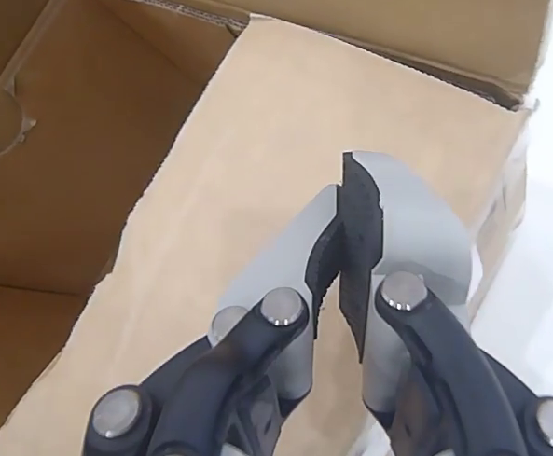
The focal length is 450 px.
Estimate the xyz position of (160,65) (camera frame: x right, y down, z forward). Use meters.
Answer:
(-0.093, -0.128, 0.359)

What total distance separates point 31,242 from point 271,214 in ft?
0.855

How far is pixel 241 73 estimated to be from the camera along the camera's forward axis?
0.195 meters

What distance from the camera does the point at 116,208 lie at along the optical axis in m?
0.390

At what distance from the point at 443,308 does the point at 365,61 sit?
0.388 ft

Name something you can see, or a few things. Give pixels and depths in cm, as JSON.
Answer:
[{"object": "tan panel", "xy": [235, 151], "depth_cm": 18.4}]

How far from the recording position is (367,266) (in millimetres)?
102

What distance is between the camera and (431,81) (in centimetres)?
15.3

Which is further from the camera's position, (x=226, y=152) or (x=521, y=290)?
(x=521, y=290)

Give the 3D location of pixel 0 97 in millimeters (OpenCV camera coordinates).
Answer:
(-181, -86, 311)

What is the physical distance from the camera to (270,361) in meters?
0.082

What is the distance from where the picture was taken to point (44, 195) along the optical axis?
35.1 centimetres

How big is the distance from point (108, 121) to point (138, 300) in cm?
21.7

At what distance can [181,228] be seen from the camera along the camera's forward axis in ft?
0.606

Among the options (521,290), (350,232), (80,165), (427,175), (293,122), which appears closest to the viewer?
(350,232)

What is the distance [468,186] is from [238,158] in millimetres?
90

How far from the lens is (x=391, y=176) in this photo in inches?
4.13
